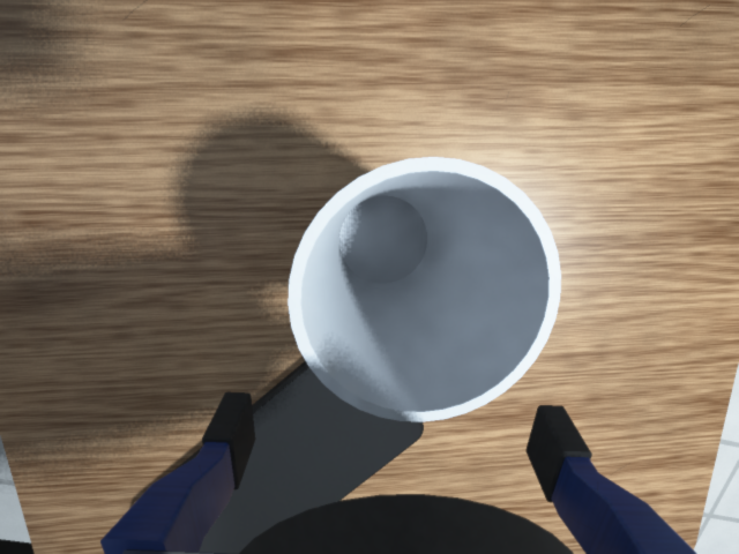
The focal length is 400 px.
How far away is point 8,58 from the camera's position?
0.525 feet

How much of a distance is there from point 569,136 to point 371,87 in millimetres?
95

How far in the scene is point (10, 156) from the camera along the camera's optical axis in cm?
16.9

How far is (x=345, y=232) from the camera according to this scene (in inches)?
7.27

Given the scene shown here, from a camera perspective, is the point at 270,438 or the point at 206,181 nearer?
the point at 206,181

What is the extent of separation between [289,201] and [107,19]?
0.099 metres

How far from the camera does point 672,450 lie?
23.7cm

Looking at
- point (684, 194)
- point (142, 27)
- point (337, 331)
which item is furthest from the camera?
point (684, 194)

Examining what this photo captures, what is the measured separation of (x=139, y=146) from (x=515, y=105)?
16.7cm

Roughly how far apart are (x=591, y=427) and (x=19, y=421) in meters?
0.303

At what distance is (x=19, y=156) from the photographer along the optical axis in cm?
16.9

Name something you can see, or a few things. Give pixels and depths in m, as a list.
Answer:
- cup (424, 289): 0.171 m
- phone (304, 457): 0.208 m

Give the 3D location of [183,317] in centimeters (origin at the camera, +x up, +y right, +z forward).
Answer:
(-2.0, -9.0, 19.2)

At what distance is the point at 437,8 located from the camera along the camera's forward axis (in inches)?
6.63

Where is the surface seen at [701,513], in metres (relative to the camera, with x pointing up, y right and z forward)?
(-0.149, 0.209, 0.251)

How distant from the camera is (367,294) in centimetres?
17.4

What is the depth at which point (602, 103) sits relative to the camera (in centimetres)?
18.4
